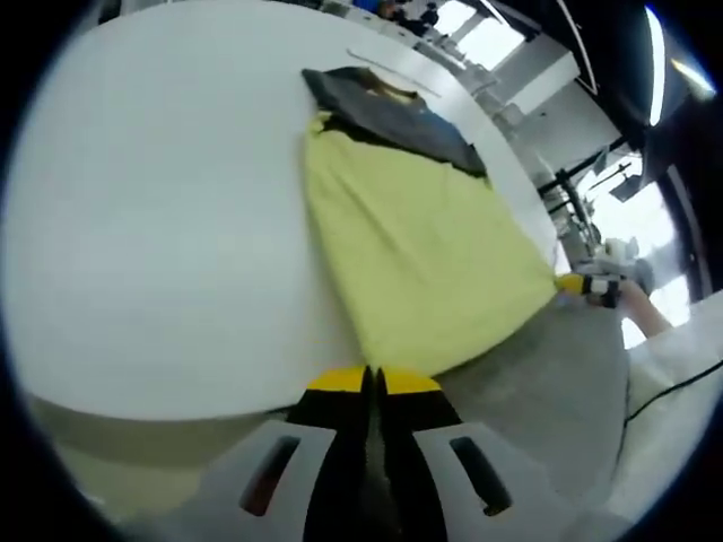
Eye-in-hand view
<question>Does the camera see the surface at column 356, row 251 from a shorter distance than the surface at column 434, row 395? True or false?</question>
<answer>false</answer>
<question>What's the camera's distance to the surface at column 455, row 352 in m? Tell me briefly.</question>
<answer>Looks like 0.173 metres.</answer>
<question>Between the surface at column 238, row 125 and the surface at column 493, row 331, which is nearer the lens? Tell me briefly.</question>
<answer>The surface at column 238, row 125.</answer>
<question>Compare the surface at column 279, row 305 with the surface at column 409, row 72: which one is closer to the camera? Tell me briefly.</question>
<answer>The surface at column 279, row 305 is nearer.</answer>
<question>how far between the surface at column 238, row 125 and the surface at column 356, row 251
Report lengths in m. Tell me briefly.</question>
<answer>My estimate is 0.163 metres.</answer>
<question>Please determine how far apart the surface at column 279, row 305 and the surface at column 434, row 395 are. Report lengths in m. Tell me briefly.</question>
<answer>Approximately 0.103 metres.</answer>
